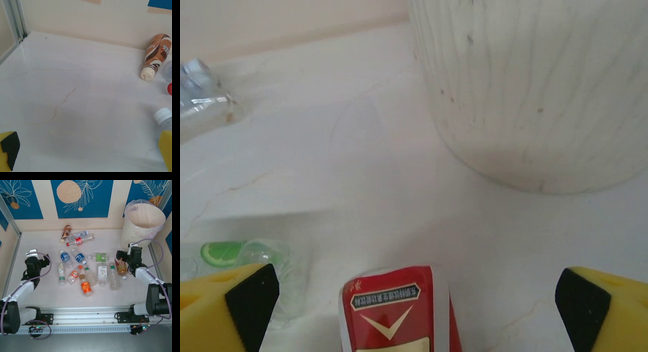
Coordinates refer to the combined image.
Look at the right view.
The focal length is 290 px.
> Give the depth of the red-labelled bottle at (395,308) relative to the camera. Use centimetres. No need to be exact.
15 cm.
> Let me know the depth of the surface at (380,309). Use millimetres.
150 mm.
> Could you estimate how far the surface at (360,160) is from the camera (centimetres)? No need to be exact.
28 cm.
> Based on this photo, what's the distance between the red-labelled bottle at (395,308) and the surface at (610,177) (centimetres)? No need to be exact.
18 cm.
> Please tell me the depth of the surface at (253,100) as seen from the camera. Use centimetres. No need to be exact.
36 cm.
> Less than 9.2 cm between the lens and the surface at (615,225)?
No.
